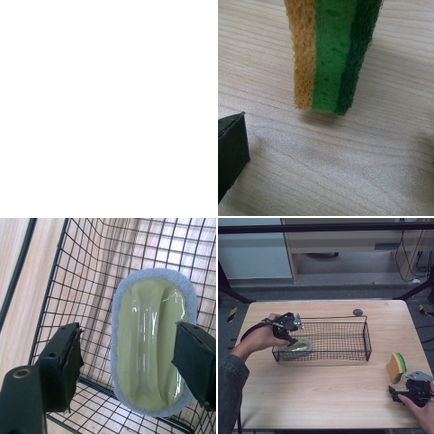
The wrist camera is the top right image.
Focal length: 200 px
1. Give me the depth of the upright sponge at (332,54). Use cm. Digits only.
6.8
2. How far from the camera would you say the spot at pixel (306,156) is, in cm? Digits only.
9.7
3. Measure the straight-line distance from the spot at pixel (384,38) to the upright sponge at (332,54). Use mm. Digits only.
78
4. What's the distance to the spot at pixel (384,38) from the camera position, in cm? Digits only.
13.1
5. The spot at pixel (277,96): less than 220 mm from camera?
yes
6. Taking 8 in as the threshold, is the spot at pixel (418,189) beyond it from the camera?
no
